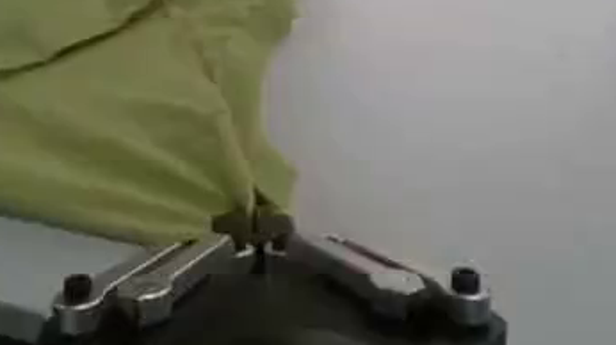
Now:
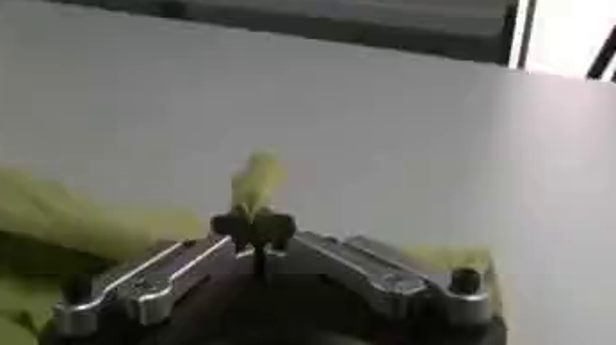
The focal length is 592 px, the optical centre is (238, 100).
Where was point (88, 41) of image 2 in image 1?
out of view
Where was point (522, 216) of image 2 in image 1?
out of view
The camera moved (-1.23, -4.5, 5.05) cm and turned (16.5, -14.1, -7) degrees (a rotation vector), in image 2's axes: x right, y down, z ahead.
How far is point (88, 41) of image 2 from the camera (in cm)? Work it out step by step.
Match in image 1: out of view, so can't triangulate
Estimated depth ~ 71.6 cm
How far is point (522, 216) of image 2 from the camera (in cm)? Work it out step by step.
Match in image 1: out of view, so can't triangulate
Estimated depth ~ 36.2 cm
